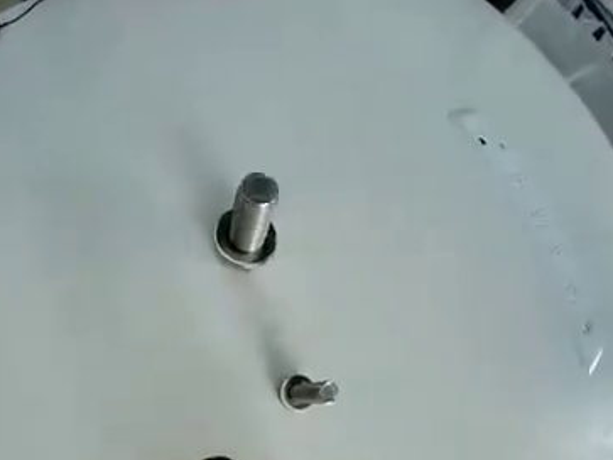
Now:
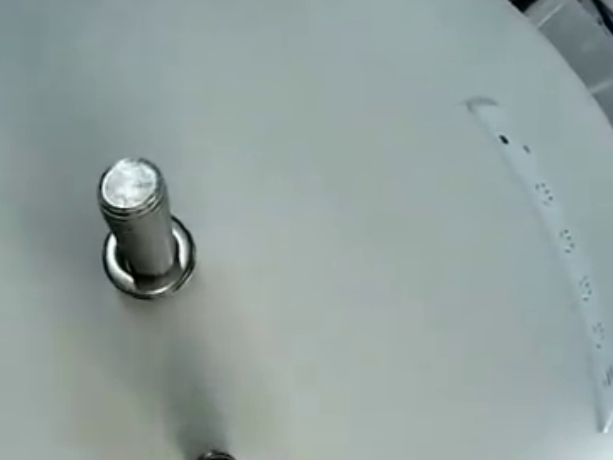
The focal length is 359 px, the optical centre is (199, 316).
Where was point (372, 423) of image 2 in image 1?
[398, 351]
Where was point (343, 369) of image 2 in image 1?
[374, 313]
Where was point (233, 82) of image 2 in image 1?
[275, 112]
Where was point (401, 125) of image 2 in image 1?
[399, 140]
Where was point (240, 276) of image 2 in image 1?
[300, 253]
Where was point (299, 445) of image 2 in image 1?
[351, 367]
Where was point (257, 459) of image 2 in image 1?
[324, 378]
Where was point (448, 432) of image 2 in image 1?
[453, 359]
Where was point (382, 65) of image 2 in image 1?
[381, 89]
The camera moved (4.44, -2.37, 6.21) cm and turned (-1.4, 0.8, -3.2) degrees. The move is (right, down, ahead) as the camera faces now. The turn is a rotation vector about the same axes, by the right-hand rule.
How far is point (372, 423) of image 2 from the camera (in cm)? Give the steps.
Same point in image 1: (398, 351)
Lens distortion: too large to triangulate
Depth: about 14.2 cm
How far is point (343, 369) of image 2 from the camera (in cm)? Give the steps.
Same point in image 1: (374, 313)
Lens distortion: too large to triangulate
Depth: about 14.7 cm
